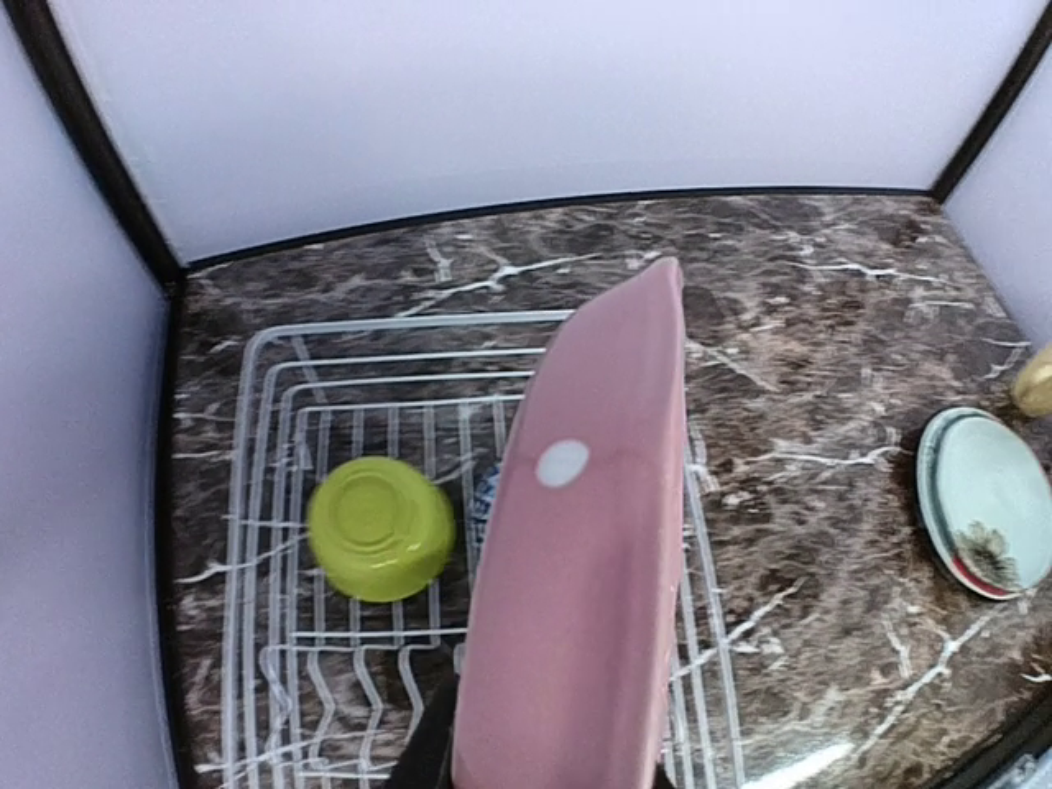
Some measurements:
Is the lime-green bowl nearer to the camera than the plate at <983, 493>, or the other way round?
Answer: the lime-green bowl
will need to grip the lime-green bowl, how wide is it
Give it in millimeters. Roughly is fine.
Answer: 105 millimeters
